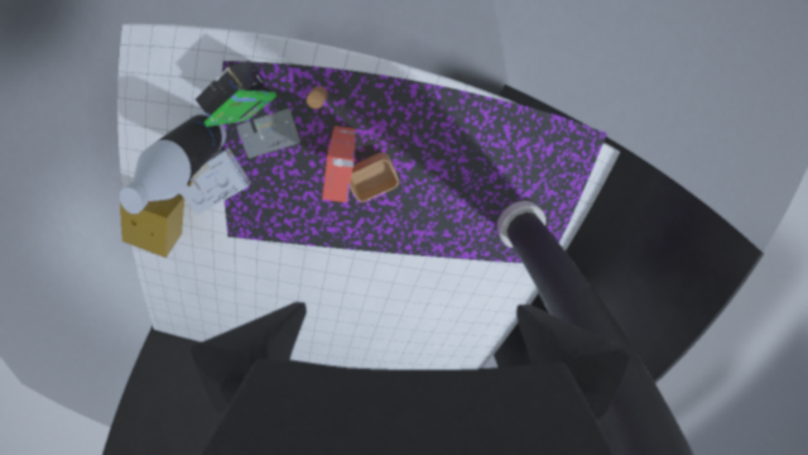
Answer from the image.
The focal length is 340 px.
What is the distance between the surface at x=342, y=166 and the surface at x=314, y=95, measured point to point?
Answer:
11.2 cm
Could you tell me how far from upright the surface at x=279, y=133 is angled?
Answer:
90 deg
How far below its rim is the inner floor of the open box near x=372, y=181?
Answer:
2.9 cm
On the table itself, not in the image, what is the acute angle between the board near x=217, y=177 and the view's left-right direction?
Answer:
22 deg
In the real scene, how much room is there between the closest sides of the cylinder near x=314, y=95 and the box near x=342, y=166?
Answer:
4.0 cm
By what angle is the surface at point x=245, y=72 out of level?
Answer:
90 deg
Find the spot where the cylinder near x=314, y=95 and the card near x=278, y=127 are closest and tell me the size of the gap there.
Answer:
3.5 cm
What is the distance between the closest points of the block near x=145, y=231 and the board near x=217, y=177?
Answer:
0.8 cm
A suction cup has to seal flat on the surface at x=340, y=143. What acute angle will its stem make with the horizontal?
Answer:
0 deg
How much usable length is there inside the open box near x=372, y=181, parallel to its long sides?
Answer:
6.4 cm
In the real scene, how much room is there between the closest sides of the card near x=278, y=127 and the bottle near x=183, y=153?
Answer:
2.0 cm
